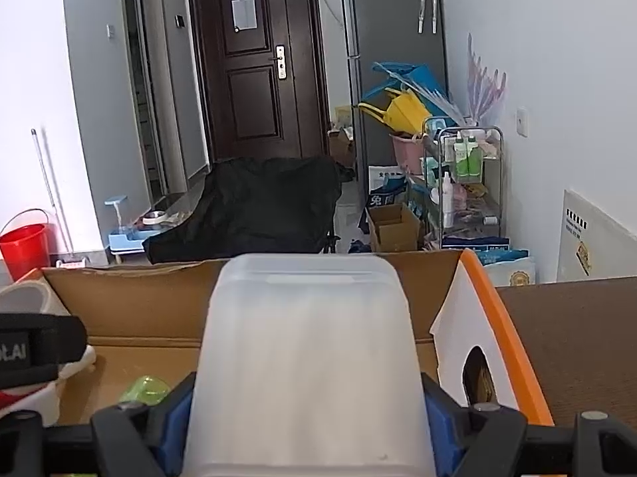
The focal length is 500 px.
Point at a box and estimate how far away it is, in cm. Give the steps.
Location: (394, 226)
Edge pixels: (369, 230), (421, 226)
Apparent size = sqrt((421 - 369)^2 + (230 - 226)^2) = 52 px
Actual size: about 22.8 cm
Distance from the camera = focal length * actual size / apparent size = 500 * 22.8 / 52 = 219.2 cm
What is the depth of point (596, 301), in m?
0.37
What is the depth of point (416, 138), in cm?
230.1
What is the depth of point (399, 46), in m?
2.62
